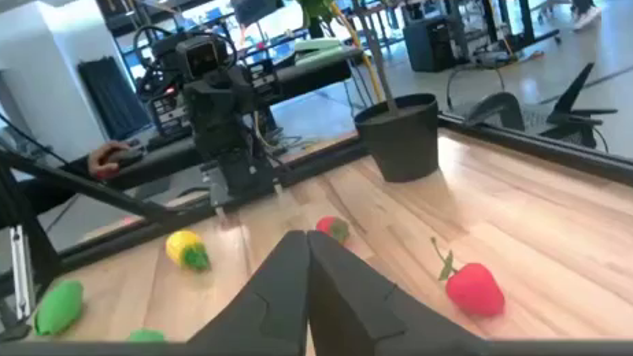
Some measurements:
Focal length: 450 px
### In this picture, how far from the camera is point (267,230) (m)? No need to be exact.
about 0.63m

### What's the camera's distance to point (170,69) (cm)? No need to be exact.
about 60cm

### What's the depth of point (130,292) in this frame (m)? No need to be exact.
about 0.58m

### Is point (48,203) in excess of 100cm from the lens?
no

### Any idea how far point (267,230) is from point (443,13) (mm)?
about 5312mm

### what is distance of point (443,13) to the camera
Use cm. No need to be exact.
about 531cm

